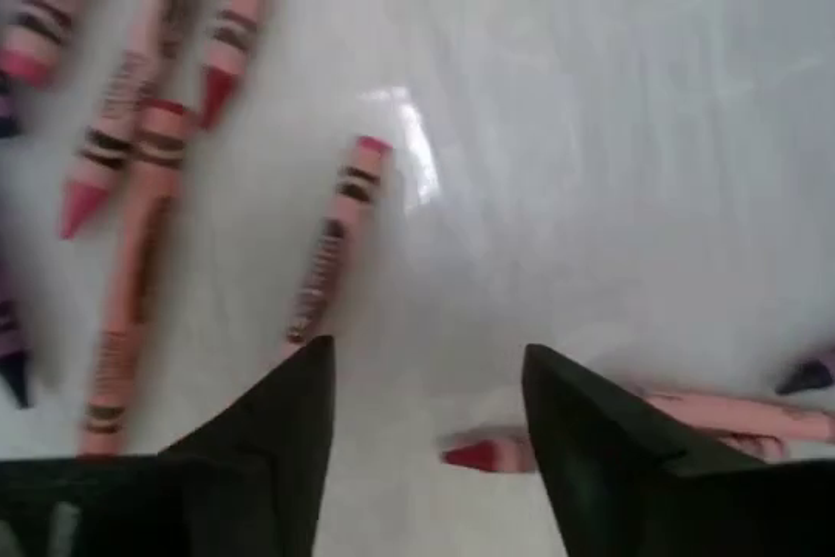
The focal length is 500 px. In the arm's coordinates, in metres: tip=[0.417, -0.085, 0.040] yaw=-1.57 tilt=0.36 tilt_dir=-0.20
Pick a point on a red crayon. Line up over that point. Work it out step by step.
Red crayon: at (487, 454)
Spot straight below the gripper: (425, 355)
Error right in the image ~ 0.015 m
Error up in the image ~ -0.024 m
Image right, in the arm's axes = (cos(yaw), sin(yaw)) = (cos(-1.57), sin(-1.57)) = (0.001, -1.000)
Image up, in the arm's axes = (-sin(yaw), cos(yaw)) = (1.000, 0.001)
Move = error right * image right + error up * image up = 0.015 * (0.001, -1.000) + (-0.024) * (1.000, 0.001) = (-0.024, -0.015) m
Target = tip + move = (0.417, -0.085) + (-0.024, -0.015) = (0.393, -0.100) m
Distance to move = sqrt((-0.024)**2 + (-0.015)**2) = 0.028 m
Lined up before the move (within 0.02 m)? 0.028 >= 0.02, so no
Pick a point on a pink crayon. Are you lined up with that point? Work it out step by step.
Pink crayon: at (331, 245)
Spot straight below the gripper: (425, 355)
Error right in the image ~ -0.023 m
Error up in the image ~ 0.026 m
Image right, in the arm's axes = (cos(yaw), sin(yaw)) = (cos(-1.57), sin(-1.57)) = (0.001, -1.000)
Image up, in the arm's axes = (-sin(yaw), cos(yaw)) = (1.000, 0.001)
Move = error right * image right + error up * image up = -0.023 * (0.001, -1.000) + 0.026 * (1.000, 0.001) = (0.026, 0.023) m
Target = tip + move = (0.417, -0.085) + (0.026, 0.023) = (0.443, -0.062) m
Distance to move = sqrt(0.026**2 + 0.023**2) = 0.035 m
Lined up (within 0.02 m)? 0.035 >= 0.02, so no
